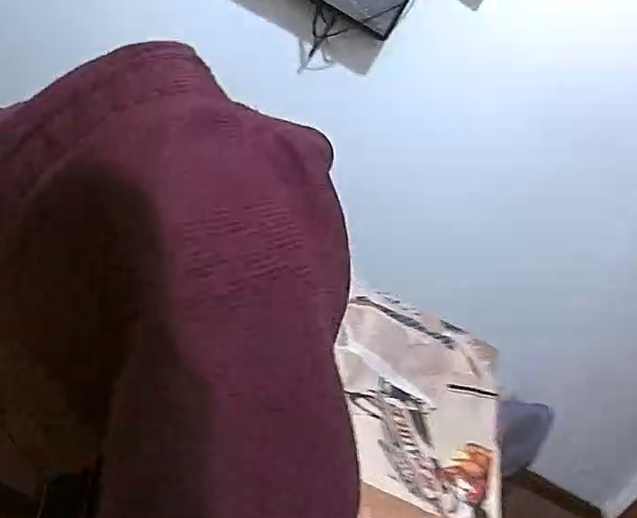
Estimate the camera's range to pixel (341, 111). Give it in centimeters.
147.7 cm
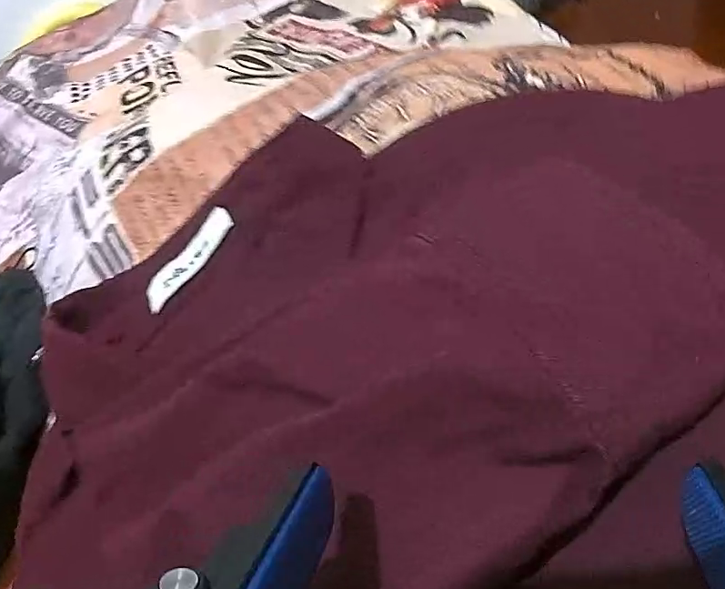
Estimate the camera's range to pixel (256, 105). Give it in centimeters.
33.2 cm
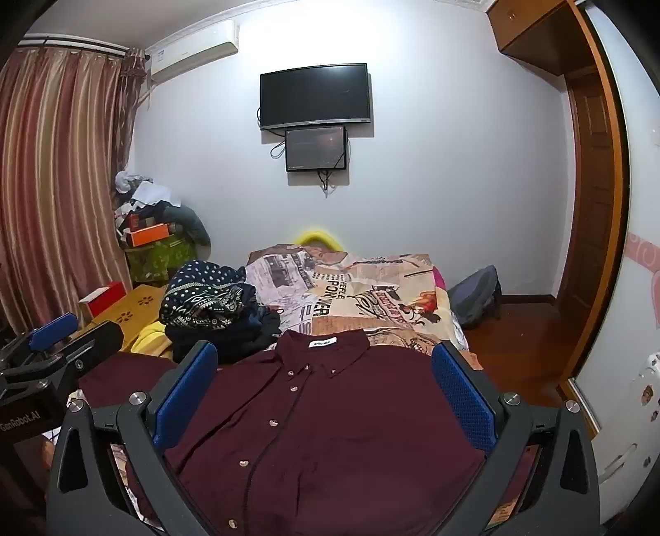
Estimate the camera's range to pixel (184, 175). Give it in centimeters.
167.3 cm
